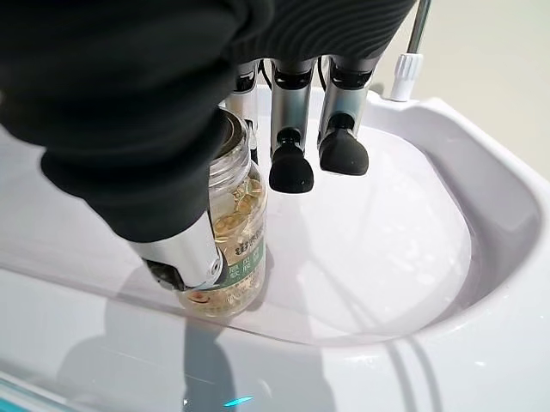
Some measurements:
Point column 31, row 151 is how far from the camera? A rough figure will do. -> around 12 inches
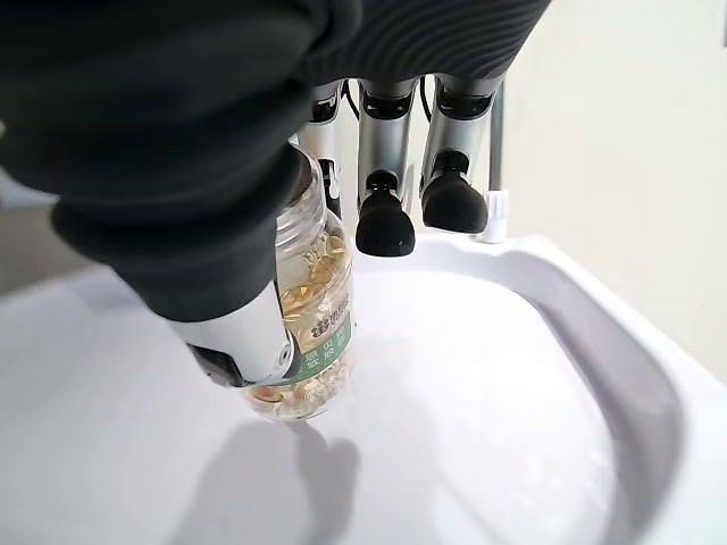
Point column 281, row 437 is how far from the camera? A rough figure will do. -> around 9 inches
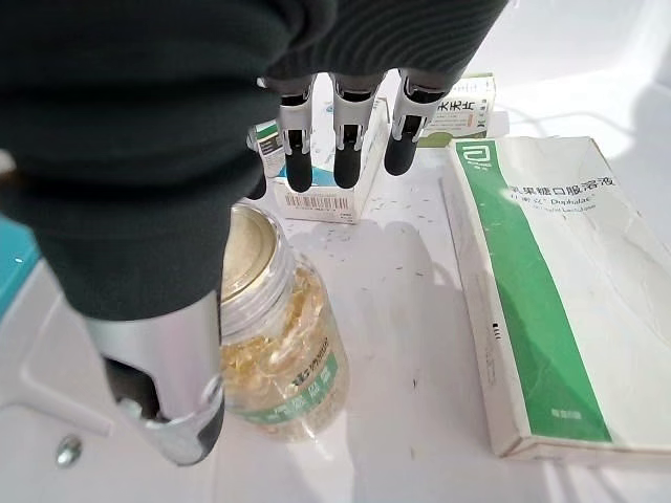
Point column 426, row 113 is how far from the camera? A rough figure will do. -> around 5 inches
